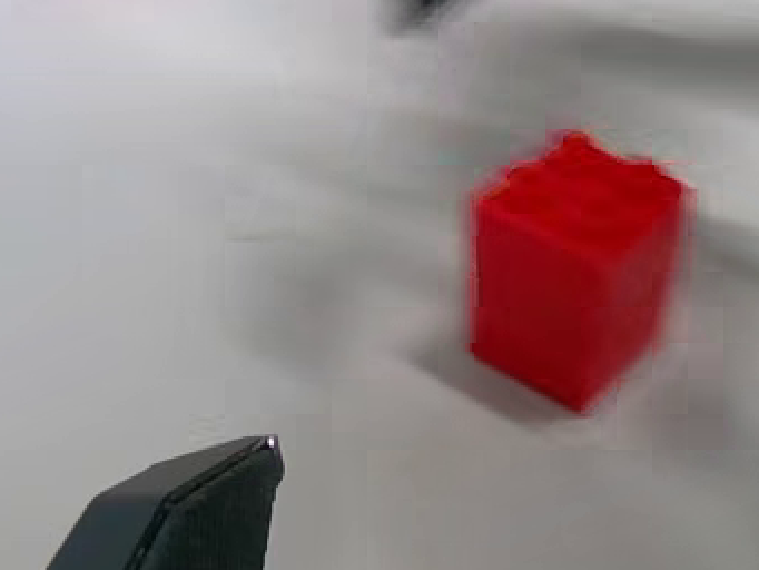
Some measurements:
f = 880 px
Determine the physical width of the red cube at pixel <575, 274>. (Unit: centimetres) Digits only.
4.3
What distance separates the red cube at pixel <575, 274> from the camera in centimetres? Digits only.
15.1
